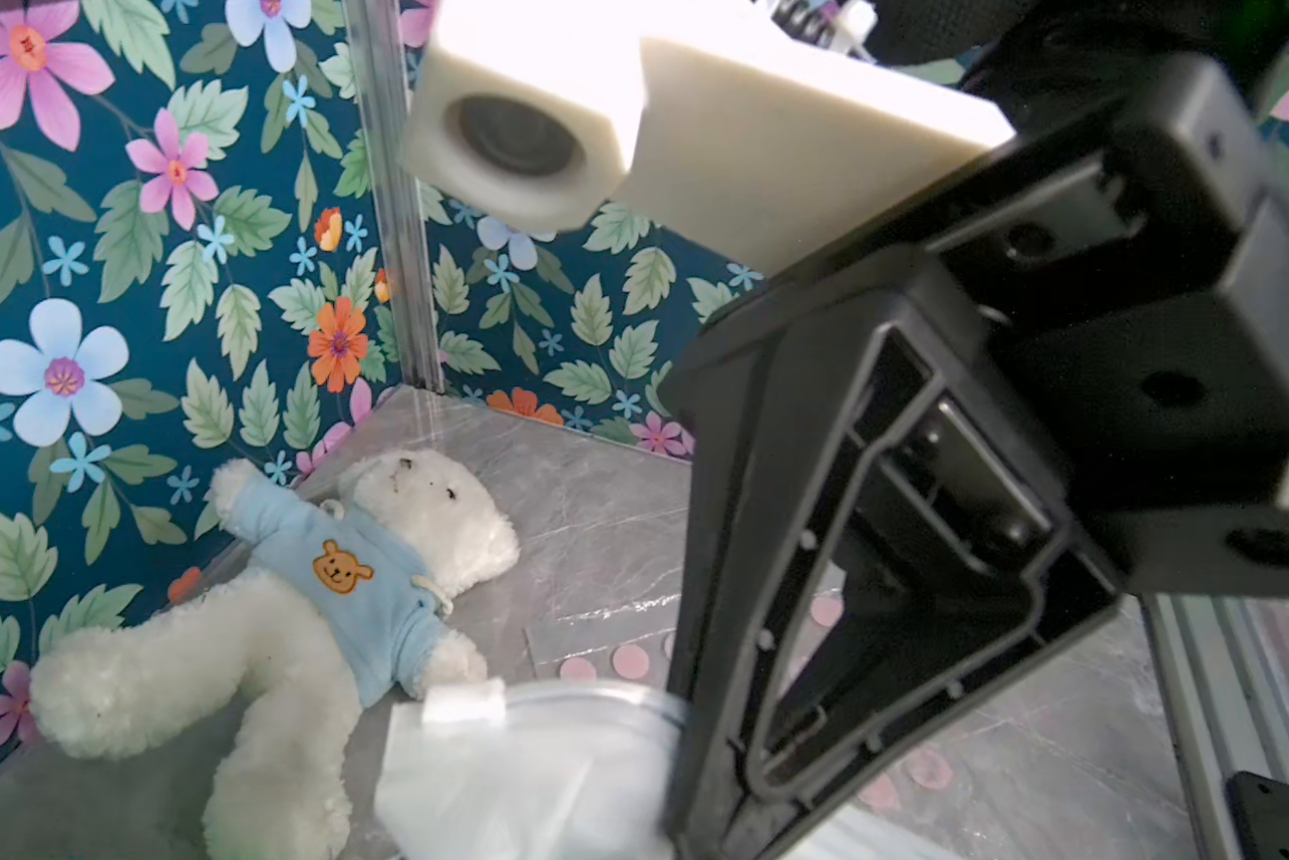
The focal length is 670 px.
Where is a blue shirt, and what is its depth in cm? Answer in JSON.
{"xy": [344, 557], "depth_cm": 44.6}
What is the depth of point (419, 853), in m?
0.09
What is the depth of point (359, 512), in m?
0.47
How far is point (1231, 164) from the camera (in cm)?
7.8
